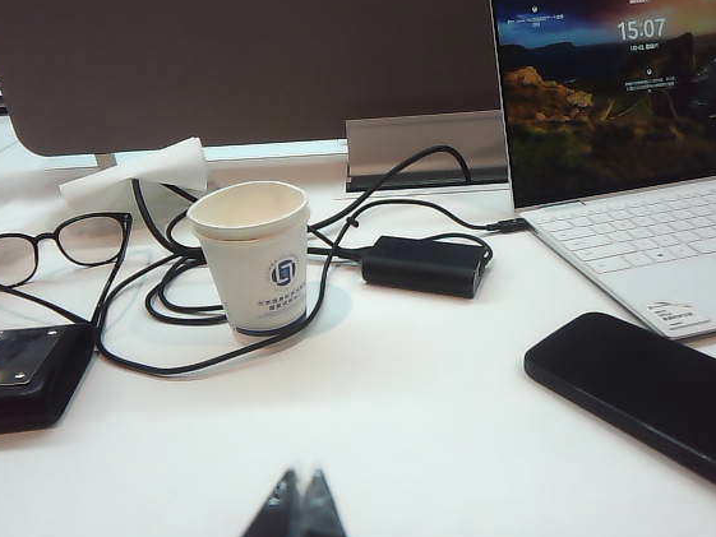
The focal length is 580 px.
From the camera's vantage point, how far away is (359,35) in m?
0.664

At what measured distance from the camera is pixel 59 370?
0.354 metres

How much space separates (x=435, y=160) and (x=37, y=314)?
1.429ft

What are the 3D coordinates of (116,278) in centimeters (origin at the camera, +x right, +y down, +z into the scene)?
(-20.3, 0.9, 49.2)

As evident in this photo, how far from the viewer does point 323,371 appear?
36.8cm

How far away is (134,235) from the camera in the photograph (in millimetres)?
565

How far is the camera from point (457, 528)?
0.264m

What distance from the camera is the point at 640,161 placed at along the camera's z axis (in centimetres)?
55.7

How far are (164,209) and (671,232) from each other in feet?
1.550

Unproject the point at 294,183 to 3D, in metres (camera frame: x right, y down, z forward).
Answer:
(-0.074, -0.099, 0.669)

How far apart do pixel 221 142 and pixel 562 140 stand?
0.413 m

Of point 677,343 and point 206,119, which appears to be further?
point 206,119

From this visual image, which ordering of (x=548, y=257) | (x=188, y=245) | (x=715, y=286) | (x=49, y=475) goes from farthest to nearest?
(x=188, y=245) → (x=548, y=257) → (x=715, y=286) → (x=49, y=475)

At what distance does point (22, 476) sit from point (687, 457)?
0.338 m

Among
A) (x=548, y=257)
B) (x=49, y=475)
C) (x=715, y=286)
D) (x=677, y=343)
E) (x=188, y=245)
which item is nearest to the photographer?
(x=49, y=475)

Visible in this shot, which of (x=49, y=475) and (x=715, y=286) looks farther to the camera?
(x=715, y=286)

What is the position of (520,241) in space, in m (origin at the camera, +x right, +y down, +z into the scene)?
(0.141, -0.023, 0.501)

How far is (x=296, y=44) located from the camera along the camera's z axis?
66.9cm

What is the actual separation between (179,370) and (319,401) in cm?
9.5

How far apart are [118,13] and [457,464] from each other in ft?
2.034

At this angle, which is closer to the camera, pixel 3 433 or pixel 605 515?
pixel 605 515

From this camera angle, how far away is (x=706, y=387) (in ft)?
1.040

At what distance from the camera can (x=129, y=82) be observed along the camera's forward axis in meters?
0.696
